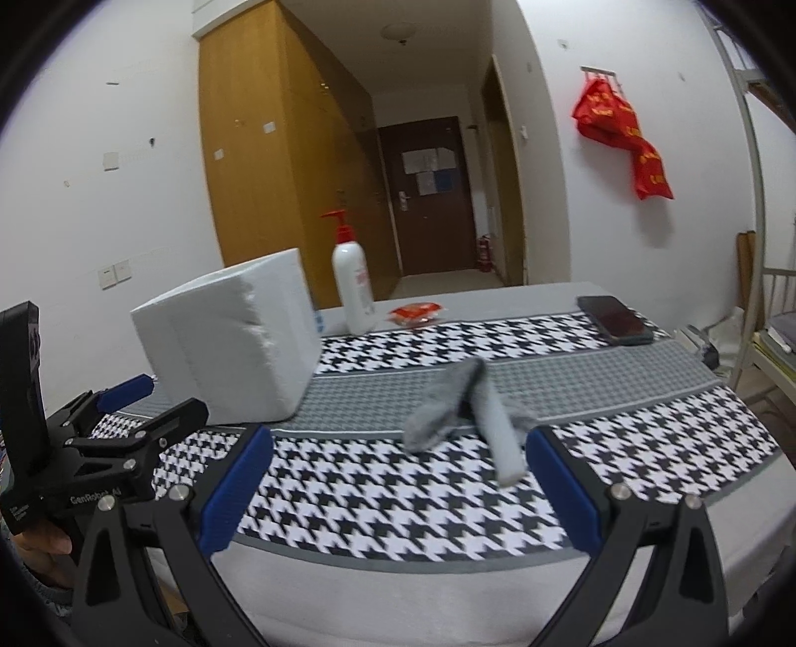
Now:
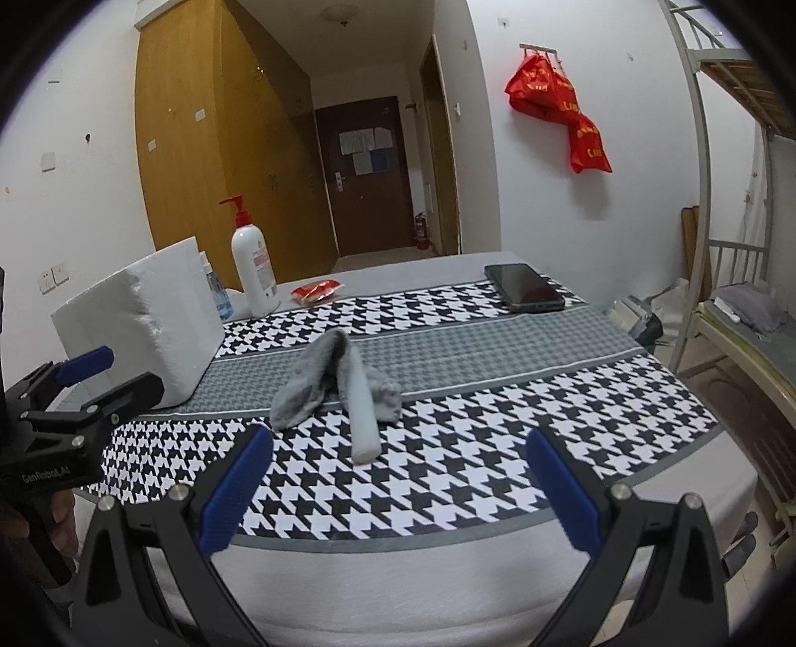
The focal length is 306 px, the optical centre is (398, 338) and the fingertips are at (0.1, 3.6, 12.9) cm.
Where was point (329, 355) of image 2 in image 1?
[469, 382]
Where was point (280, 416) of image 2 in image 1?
[416, 440]
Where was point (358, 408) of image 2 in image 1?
[499, 434]
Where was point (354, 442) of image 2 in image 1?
[498, 466]
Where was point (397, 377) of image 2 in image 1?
[522, 404]
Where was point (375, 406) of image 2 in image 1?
[515, 432]
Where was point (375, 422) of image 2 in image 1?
[518, 447]
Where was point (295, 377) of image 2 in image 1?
[429, 401]
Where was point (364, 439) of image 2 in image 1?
[509, 464]
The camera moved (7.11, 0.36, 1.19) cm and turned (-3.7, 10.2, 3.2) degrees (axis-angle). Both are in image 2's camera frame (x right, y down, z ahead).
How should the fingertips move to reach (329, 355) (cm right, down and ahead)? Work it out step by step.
Same point in image 1: (469, 382)
Lens distortion: small
Without the rotation = (469, 382) rotated by (3.7, -10.2, -3.2) degrees = (415, 359)
Parallax in x = 415 - 329 = 86 px
Pixels from centre = 415 - 398 = 17 px
Depth = (focal length * move right - pixels from centre * move ahead) / parallax = (306 * 7.11 - 17 * 1.19) / 86 = (2175.66 - 20.23) / 86 = 2155.43 / 86 = 25.1 cm
Right of the camera = (x - centre x) * depth / focal length = (329 - 398) * 25.1 / 306 = -5.7 cm
Down from the camera = (y - centre y) * depth / focal length = (355 - 338) * 25.1 / 306 = 1.4 cm
Offset = (right, down, depth) - fingertips = (-5.7, 1.4, 25.1) - (0.1, 3.6, 12.9) = (-5.8, -2.2, 12.2) cm
Is that point where the fingertips would close? no
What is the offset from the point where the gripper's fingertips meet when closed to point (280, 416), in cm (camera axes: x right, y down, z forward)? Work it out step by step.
Same point in image 1: (416, 440)
Lens distortion: too large to triangulate
Depth by eye ~ 22.7 cm
Right of the camera ~ -9.5 cm
Down from the camera ~ 6.3 cm
Offset = (right, down, depth) - fingertips = (-9.5, 6.3, 22.7) - (0.1, 3.6, 12.9) = (-9.6, 2.7, 9.8) cm
Is that point where the fingertips would close? no
